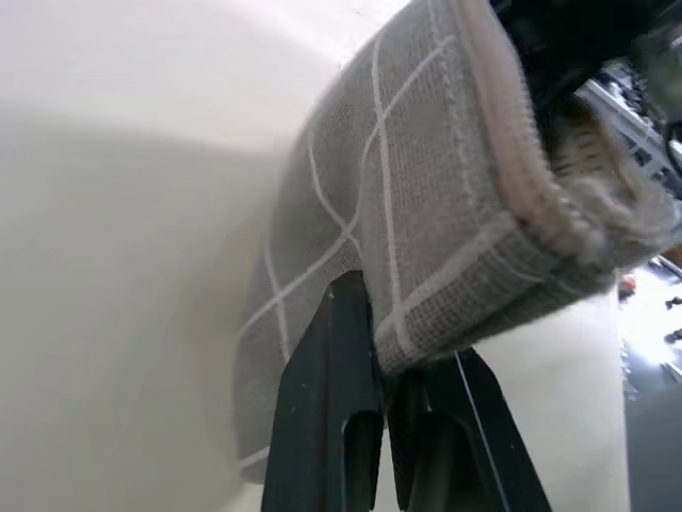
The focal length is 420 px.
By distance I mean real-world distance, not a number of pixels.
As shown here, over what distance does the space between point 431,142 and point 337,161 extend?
41 millimetres

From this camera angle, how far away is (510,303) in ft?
0.190

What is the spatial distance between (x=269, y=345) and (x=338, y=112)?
2.58 inches

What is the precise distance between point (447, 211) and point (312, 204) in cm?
6.1

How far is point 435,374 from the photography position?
0.063 metres

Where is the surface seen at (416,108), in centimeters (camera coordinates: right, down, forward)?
(1.4, -2.7, 7.6)

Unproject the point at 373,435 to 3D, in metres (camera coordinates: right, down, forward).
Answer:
(0.005, 0.026, 0.060)

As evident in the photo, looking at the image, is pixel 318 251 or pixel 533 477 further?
pixel 318 251

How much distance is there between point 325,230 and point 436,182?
49mm

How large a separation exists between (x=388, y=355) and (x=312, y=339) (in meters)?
0.012

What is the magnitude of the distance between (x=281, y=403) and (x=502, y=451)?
3.1 cm

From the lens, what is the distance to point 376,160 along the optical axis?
0.270 feet

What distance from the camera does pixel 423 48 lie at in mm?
79

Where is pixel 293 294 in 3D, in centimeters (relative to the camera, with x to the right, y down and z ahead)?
(-1.3, 1.0, 11.3)

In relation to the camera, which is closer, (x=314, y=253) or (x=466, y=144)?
(x=466, y=144)

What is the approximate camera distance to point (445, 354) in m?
0.064

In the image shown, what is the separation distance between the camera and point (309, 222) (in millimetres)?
117

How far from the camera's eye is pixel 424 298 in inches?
2.39

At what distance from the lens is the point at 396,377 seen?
6.6cm

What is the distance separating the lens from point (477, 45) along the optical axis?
0.069m
